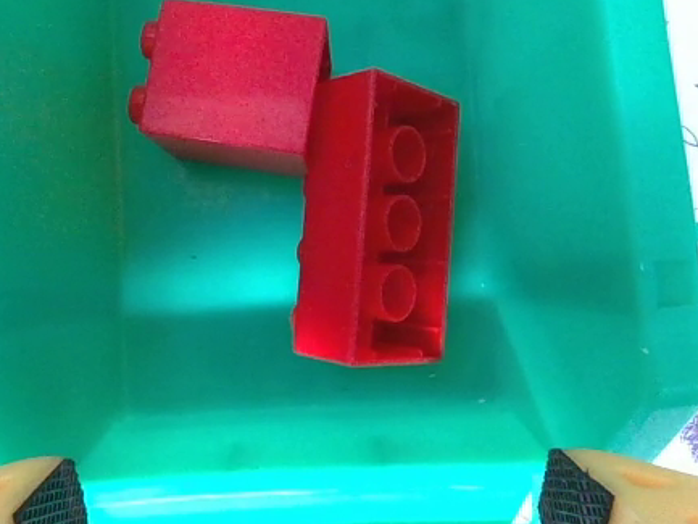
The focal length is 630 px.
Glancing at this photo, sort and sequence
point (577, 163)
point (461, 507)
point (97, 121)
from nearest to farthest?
point (577, 163) < point (461, 507) < point (97, 121)

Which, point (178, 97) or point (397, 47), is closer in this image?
point (178, 97)

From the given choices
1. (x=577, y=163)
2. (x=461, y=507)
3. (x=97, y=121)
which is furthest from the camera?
(x=97, y=121)

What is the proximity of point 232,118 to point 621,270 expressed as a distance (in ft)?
0.280

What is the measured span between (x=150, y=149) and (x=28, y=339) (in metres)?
0.070

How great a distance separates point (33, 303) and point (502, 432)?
0.106 metres

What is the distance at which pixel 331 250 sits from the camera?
141 mm

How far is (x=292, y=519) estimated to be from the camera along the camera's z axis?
13.4 centimetres

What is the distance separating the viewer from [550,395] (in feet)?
0.449

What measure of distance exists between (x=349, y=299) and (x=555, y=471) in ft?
0.190

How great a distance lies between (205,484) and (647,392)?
0.084 m

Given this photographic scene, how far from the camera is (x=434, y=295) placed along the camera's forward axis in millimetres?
153

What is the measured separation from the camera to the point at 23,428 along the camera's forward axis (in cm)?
11.5

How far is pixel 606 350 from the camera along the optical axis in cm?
11.0

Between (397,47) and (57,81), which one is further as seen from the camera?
(397,47)

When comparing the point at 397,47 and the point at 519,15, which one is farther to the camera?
the point at 397,47

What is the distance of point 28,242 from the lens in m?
0.119

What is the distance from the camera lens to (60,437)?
130mm

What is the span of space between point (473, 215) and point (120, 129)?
0.326ft

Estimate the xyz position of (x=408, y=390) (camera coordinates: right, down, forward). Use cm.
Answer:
(1.6, 3.4, 17.0)

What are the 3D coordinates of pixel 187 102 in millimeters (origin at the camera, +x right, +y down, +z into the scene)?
(-37, -36, 139)

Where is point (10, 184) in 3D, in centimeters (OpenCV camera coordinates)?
(-6.3, -1.4, 11.2)

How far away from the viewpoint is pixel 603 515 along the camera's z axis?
0.263 feet
